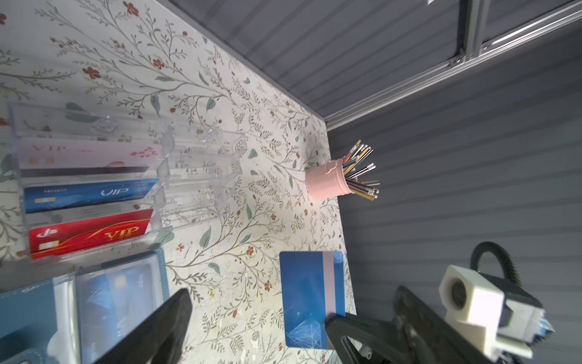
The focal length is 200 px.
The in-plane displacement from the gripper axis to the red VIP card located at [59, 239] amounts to 0.201 meters left and 0.034 meters down.
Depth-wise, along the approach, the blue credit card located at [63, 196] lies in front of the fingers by 0.089 meters.
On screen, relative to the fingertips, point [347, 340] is lower.
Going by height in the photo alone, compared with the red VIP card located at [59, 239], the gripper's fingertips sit lower.
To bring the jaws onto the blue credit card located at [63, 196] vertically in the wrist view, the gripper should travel 0.001 meters up.
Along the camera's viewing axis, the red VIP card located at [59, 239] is 0.178 meters out.
